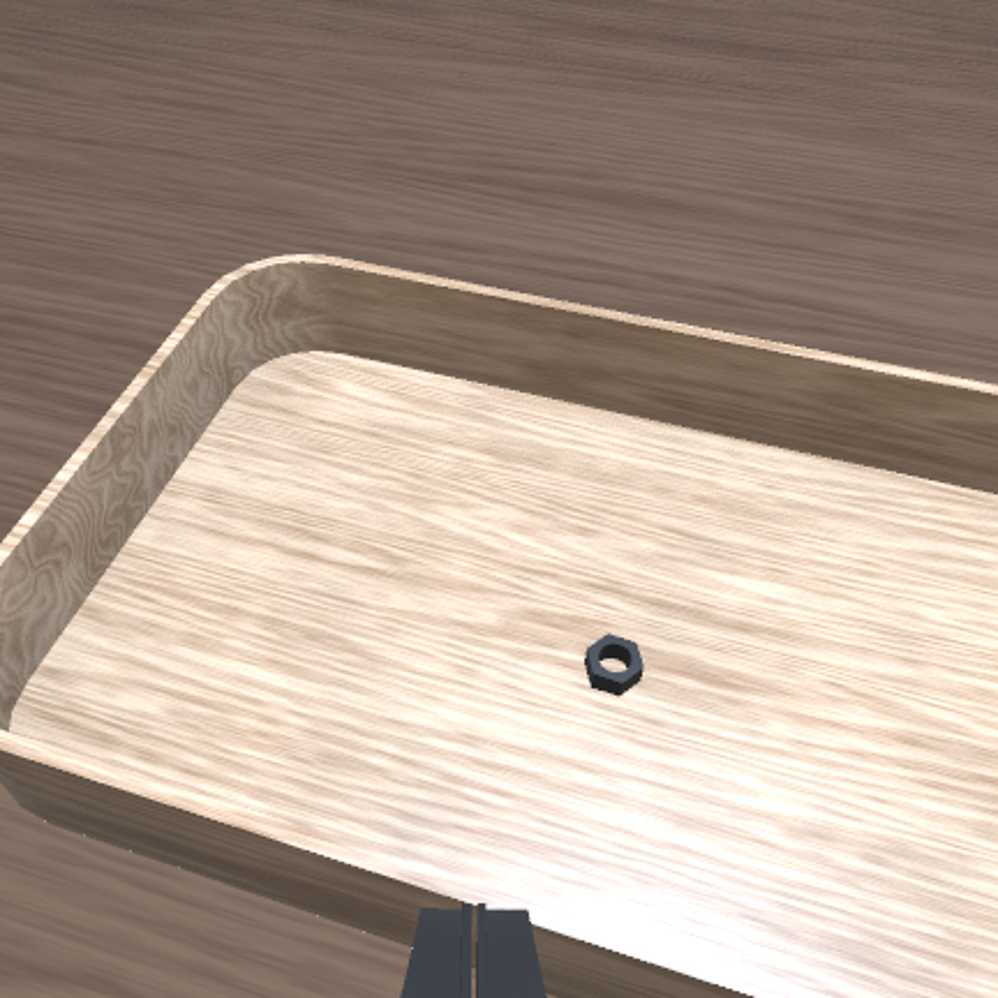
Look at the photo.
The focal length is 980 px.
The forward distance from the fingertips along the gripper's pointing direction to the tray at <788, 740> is 10.3 centimeters.
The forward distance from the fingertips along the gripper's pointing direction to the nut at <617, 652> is 11.8 centimeters.
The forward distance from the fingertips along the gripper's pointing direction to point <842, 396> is 16.0 centimeters.
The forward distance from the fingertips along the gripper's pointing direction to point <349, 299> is 19.5 centimeters.
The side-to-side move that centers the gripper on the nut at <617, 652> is 3.6 centimeters to the right.
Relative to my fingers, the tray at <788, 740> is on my right.
